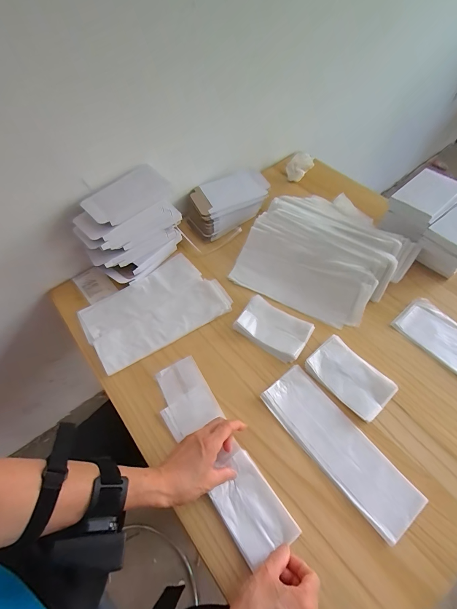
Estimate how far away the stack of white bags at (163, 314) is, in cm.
58.1
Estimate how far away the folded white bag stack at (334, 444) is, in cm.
44.2
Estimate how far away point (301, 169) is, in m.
0.75
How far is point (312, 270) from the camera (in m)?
0.57
